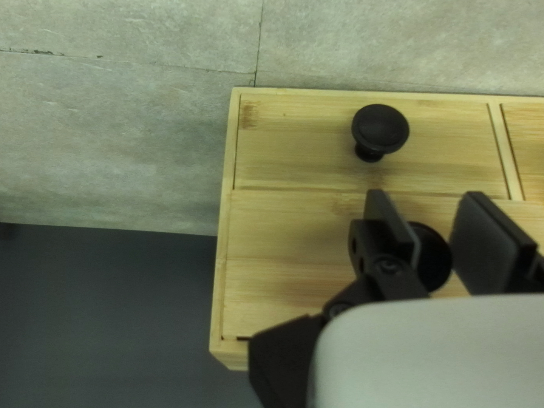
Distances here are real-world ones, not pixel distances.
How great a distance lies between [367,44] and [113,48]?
0.15 metres

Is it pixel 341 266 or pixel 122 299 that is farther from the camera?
pixel 122 299

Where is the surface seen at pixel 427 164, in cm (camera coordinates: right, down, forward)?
(9.1, -2.3, 24.0)

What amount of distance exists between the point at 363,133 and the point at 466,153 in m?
0.07

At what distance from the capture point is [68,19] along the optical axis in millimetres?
218

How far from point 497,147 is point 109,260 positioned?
1.499 feet

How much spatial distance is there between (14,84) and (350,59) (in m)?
0.22

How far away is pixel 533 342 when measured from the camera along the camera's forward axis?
0.242ft

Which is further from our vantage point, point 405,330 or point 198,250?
point 198,250

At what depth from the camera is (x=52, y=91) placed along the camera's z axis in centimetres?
27.3

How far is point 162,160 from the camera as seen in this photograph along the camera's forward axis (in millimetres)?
355

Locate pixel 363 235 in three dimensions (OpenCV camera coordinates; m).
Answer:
(0.031, 0.011, 0.139)

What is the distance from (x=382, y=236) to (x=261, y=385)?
0.216 ft

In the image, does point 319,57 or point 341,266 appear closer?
point 341,266

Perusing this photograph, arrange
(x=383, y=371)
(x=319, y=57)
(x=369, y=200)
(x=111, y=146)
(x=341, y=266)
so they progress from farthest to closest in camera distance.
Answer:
(x=111, y=146) > (x=319, y=57) > (x=341, y=266) > (x=369, y=200) > (x=383, y=371)

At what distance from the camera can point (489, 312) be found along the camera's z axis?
80 millimetres

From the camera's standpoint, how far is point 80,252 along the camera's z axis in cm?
52.3

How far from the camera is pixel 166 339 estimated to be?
50.1cm

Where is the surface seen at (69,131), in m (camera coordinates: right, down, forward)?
(-0.162, -0.058, 0.317)

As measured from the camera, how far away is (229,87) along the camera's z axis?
10.56 inches

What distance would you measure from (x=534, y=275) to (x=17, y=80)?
30.2 cm

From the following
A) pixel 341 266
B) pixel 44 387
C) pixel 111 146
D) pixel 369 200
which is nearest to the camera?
pixel 369 200

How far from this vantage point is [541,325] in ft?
0.25
